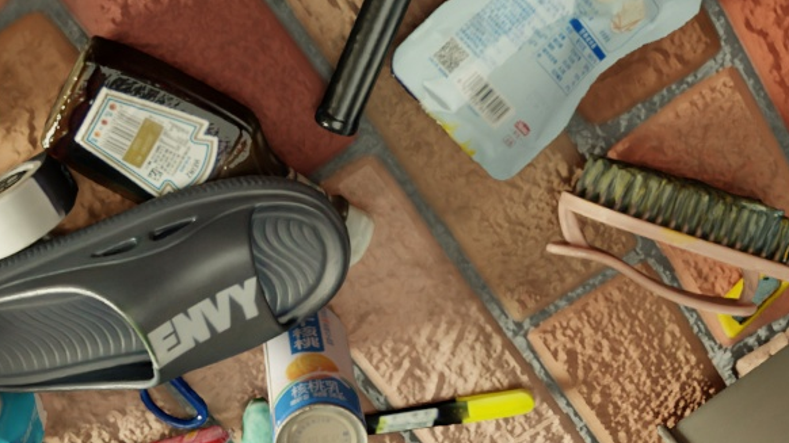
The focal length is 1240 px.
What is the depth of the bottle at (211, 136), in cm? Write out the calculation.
Edges: (62, 87), (369, 243)
True size ≈ 19.9 cm
Size in the image = sqrt((369 - 62)^2 + (243 - 87)^2) = 344 px
Depth = focal length * true size / size in the image = 1240 * 19.9 / 344 = 71.7 cm
